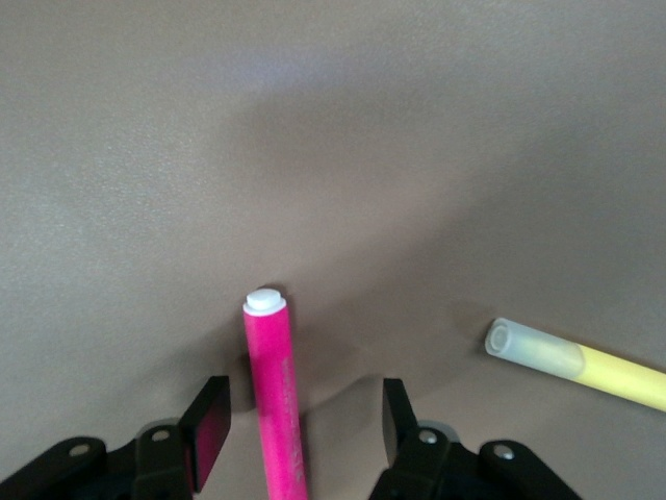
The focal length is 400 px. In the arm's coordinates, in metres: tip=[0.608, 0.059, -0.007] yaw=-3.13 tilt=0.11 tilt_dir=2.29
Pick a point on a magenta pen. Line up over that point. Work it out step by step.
Magenta pen: at (273, 395)
Where the gripper would land: (308, 398)
Gap right in the picture: about -0.013 m
Gap up in the picture: about 0.010 m
Picture right, in the arm's axes = (cos(yaw), sin(yaw)) = (cos(-3.13), sin(-3.13)) = (-1.000, -0.012)
Picture up, in the arm's axes = (-sin(yaw), cos(yaw)) = (0.012, -1.000)
Move = gap right * picture right + gap up * picture up = -0.013 * (-1.000, -0.012) + 0.010 * (0.012, -1.000) = (0.013, -0.010) m
Goal = tip + move = (0.608, 0.059) + (0.013, -0.010) = (0.621, 0.049) m
Length of the move = sqrt(0.013^2 + (-0.010)^2) = 0.016 m
Lined up before moving (within 0.02 m)? 0.016 < 0.02, so yes
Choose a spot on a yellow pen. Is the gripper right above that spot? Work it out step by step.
Yellow pen: at (583, 366)
Where the gripper would land: (308, 398)
Gap right in the picture: about 0.112 m
Gap up in the picture: about 0.011 m
Picture right, in the arm's axes = (cos(yaw), sin(yaw)) = (cos(-3.13), sin(-3.13)) = (-1.000, -0.012)
Picture up, in the arm's axes = (-sin(yaw), cos(yaw)) = (0.012, -1.000)
Move = gap right * picture right + gap up * picture up = 0.112 * (-1.000, -0.012) + 0.011 * (0.012, -1.000) = (-0.112, -0.012) m
Goal = tip + move = (0.608, 0.059) + (-0.112, -0.012) = (0.496, 0.047) m
Length of the move = sqrt((-0.112)^2 + (-0.012)^2) = 0.113 m
Lined up (within 0.02 m)? 0.113 >= 0.02, so no
